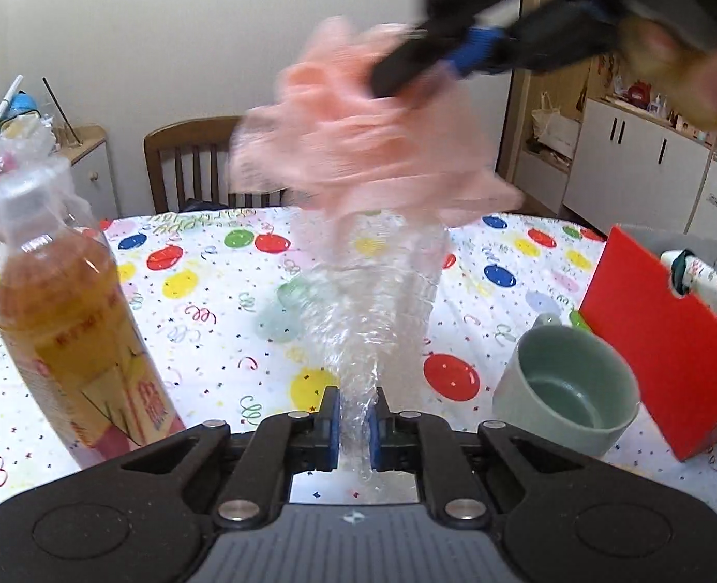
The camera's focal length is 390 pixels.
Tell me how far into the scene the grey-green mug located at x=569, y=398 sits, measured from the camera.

23.8 centimetres.

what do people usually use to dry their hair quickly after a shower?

a hair dryer

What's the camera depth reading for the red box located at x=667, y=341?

24.3 centimetres.

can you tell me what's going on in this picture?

a gripper is holding clear crinkly plastic over a table with a colorful balloon-print cloth, with a bottle, a mug and a box around it and a blurry pink bundle held above.

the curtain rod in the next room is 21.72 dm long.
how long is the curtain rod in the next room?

21.72 dm

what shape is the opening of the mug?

the mug's opening is round.

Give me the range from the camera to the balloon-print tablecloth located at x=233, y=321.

31.9 centimetres.

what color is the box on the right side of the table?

the box is red on the outside.

